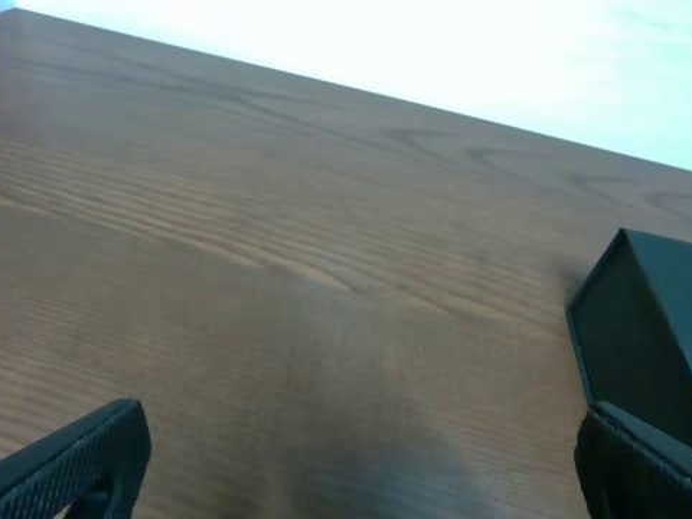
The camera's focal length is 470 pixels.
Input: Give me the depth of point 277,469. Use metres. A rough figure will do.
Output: 0.23
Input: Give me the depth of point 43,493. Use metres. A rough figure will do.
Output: 0.07
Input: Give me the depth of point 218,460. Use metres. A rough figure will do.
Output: 0.23
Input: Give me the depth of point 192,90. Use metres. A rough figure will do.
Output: 0.52
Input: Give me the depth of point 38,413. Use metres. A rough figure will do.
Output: 0.23
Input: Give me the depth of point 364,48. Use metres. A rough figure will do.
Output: 0.57
